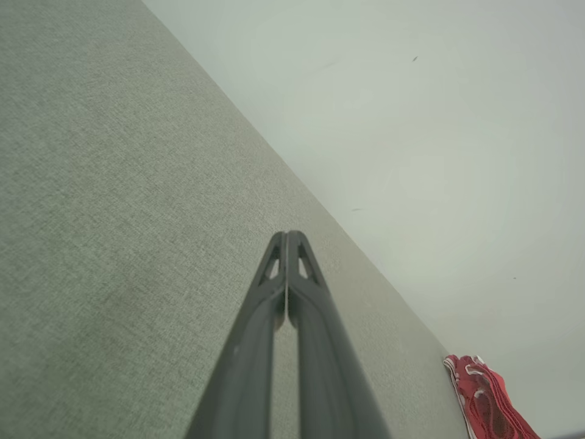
[request] Depth estimate for the spot at pixel (565, 27), please.
Options: 270 mm | 464 mm
[reply] 464 mm
[request] What's the z-distance of the spot at pixel (216, 230) from the camera?
Options: 78 mm | 228 mm | 133 mm | 390 mm
[reply] 228 mm
[request] Estimate the true distance between the spot at pixel (534, 338) and the spot at pixel (107, 205).
Options: 1856 mm | 1103 mm
[reply] 1103 mm
[request] I want the one farther from the camera, the spot at pixel (70, 225) or the spot at pixel (534, 338).
Options: the spot at pixel (534, 338) | the spot at pixel (70, 225)
[reply] the spot at pixel (534, 338)
[request] Now determine: the spot at pixel (72, 103) or the spot at pixel (196, 371), which is farther from the camera?
Options: the spot at pixel (72, 103) | the spot at pixel (196, 371)
[reply] the spot at pixel (72, 103)
[request] Along the viewing direction, how far away is the spot at pixel (107, 205)?
Options: 59 mm | 100 mm | 170 mm
[reply] 170 mm
[request] Length of the straight line joining the spot at pixel (196, 371) and the spot at pixel (565, 27)?
Options: 699 mm | 3374 mm | 1536 mm
[reply] 699 mm
